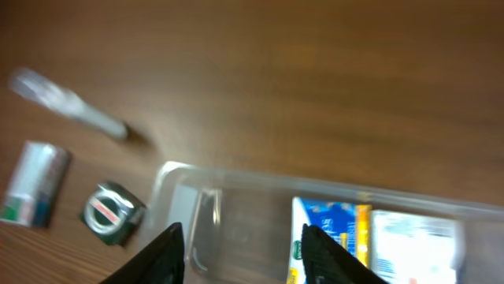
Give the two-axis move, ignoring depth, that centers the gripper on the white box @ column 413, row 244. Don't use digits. right one hundred fifty-nine millimetres, then down one hundred twenty-three millimetres
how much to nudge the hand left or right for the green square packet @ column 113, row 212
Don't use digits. left one hundred eighty-three millimetres
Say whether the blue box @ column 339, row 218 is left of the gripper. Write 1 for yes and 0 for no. 0
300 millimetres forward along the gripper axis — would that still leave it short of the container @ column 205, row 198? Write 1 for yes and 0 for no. 0
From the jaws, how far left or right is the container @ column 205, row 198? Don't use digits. left sixty millimetres
